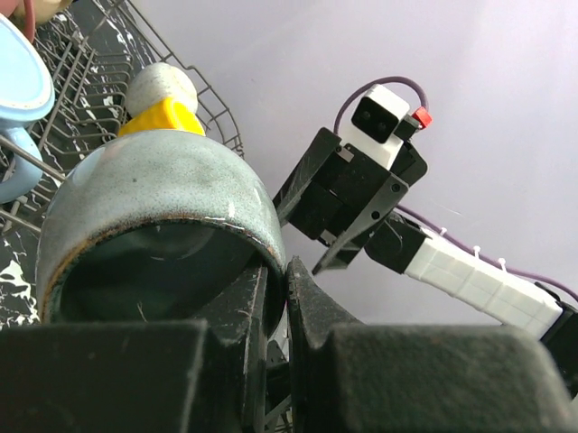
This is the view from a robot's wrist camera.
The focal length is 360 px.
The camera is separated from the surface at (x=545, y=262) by 69.4 centimeters.
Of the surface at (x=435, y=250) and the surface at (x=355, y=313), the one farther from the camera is the surface at (x=355, y=313).
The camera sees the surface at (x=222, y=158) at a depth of 12.8 centimeters.
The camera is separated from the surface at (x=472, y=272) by 41.2 centimeters.
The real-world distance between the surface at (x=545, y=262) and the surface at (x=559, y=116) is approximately 28.0 centimeters.
